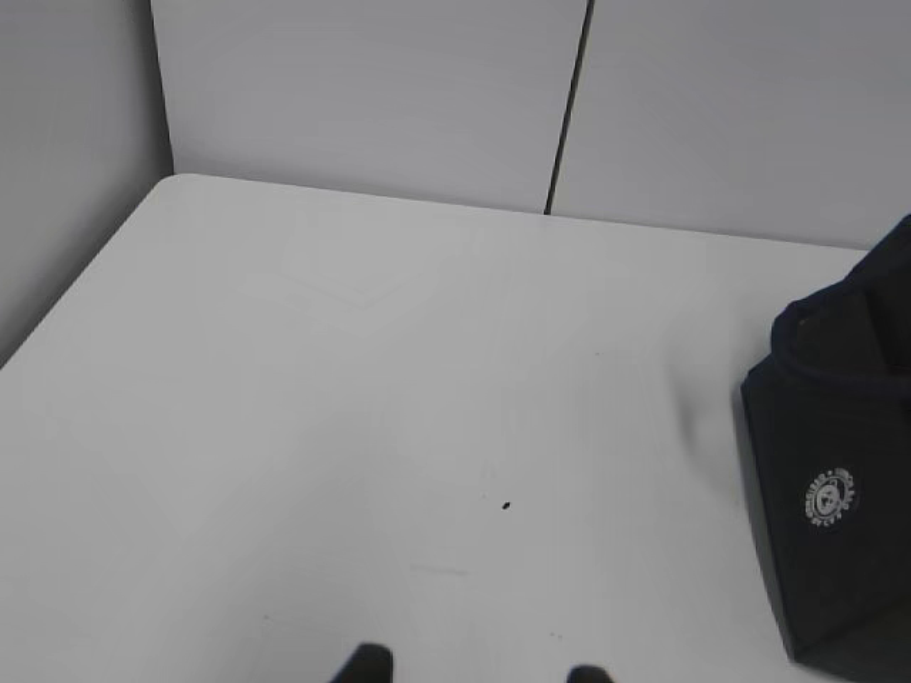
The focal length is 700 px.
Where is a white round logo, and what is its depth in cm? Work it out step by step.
Location: (826, 495)
Endpoints: (813, 480), (844, 511)
Apparent span = √((844 - 813)² + (511 - 480)²) = 44 px
Actual span ≈ 2.2 cm
Depth = focal length · actual span / apparent span = 700 · 2.2 / 44 = 35.0 cm
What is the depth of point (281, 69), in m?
0.527
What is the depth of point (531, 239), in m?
0.541
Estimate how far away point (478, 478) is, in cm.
38.1
